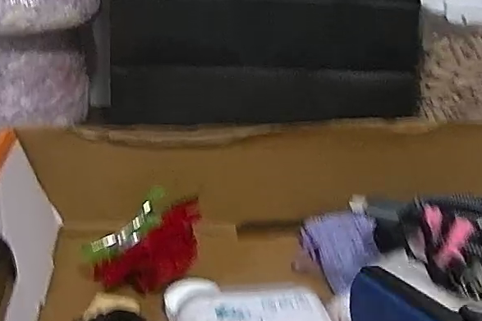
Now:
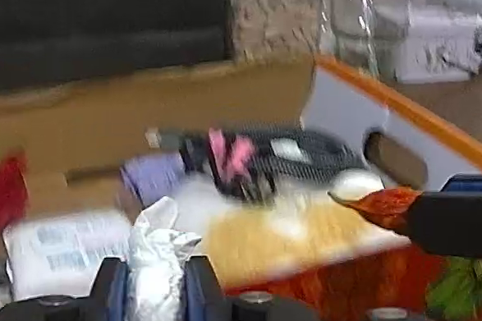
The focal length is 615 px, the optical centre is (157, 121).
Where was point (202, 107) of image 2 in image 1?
[399, 166]
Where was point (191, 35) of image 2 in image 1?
[381, 79]
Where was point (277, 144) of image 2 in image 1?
out of view
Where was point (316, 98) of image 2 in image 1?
out of view
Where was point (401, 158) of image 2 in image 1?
out of view
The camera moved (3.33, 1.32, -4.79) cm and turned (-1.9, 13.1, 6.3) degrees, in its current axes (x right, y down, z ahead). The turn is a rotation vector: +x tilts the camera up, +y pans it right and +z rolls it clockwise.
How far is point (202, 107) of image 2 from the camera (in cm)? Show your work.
Match in image 1: (399, 166)
Lens distortion: too large to triangulate
Depth by eye ≈ 43.3 cm
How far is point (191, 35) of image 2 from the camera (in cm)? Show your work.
Match in image 1: (381, 79)
Lens distortion: too large to triangulate
Depth by eye ≈ 56.7 cm
